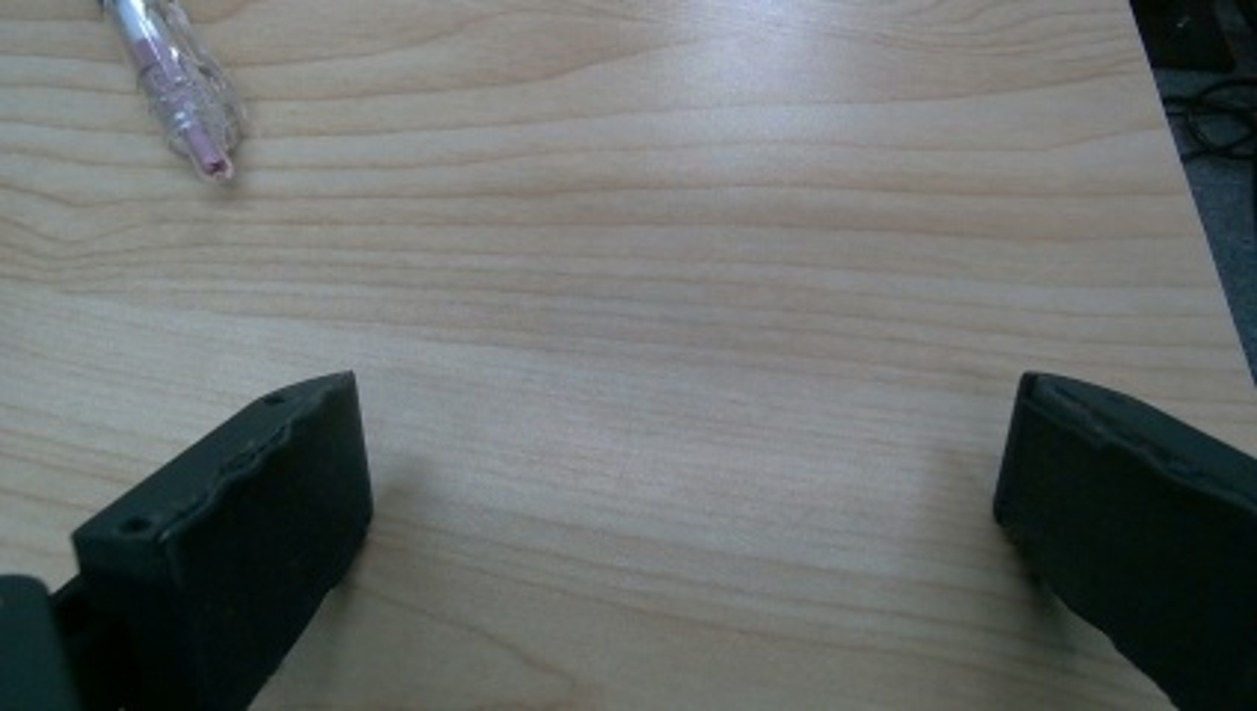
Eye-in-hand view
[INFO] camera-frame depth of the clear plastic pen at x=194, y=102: 124 mm
